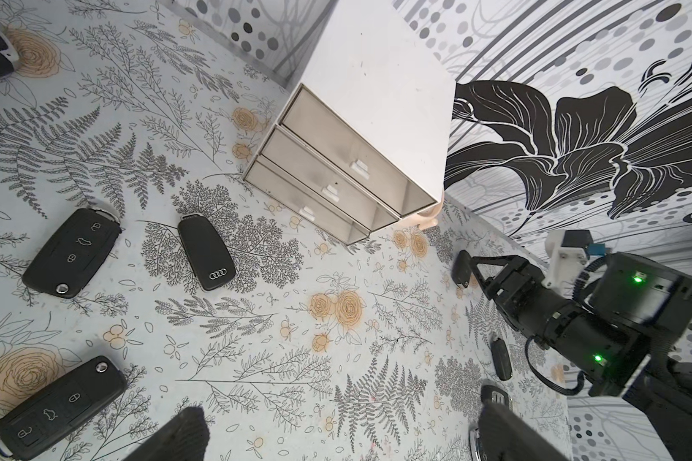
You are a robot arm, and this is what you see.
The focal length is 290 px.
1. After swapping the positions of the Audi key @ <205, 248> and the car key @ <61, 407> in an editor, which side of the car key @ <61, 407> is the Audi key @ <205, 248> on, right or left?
Left.
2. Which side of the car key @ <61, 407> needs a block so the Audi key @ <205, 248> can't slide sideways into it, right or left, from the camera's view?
Right.
